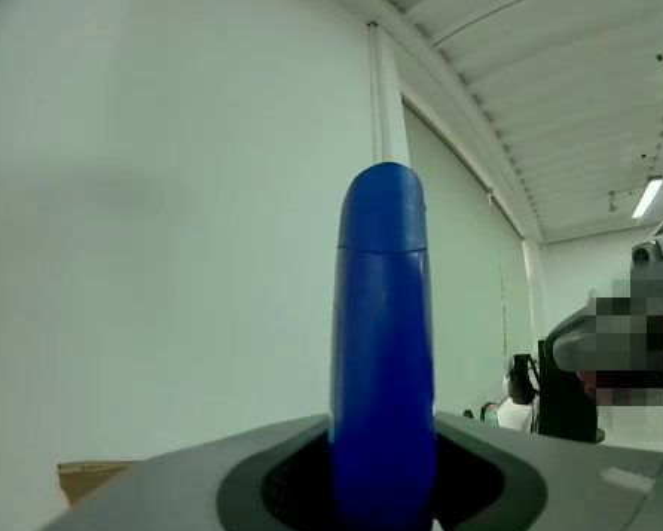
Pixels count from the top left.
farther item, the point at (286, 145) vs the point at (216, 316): the point at (286, 145)
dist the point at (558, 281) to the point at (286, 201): 171.0 inches
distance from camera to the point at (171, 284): 11.4 inches
